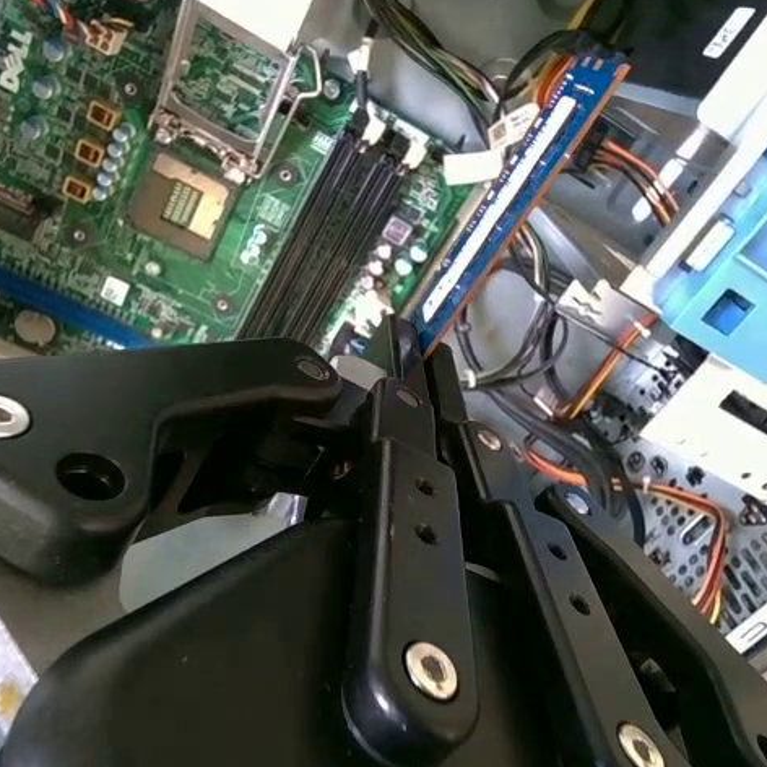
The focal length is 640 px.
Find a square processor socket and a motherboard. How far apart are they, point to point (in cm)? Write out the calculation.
Square processor socket: at (181, 203), depth ≈ 30.7 cm
Motherboard: at (127, 177), depth ≈ 30.1 cm
Difference across the image ≈ 2.6 cm
Depth difference = 30.7 − 30.1 = 0.6 cm
Total distance = √(difference across the image² + depth difference²) = √(2.6² + 0.6²) = 2.7 cm
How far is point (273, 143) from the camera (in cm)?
29.3
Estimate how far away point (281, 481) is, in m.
0.109
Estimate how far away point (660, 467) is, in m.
0.331
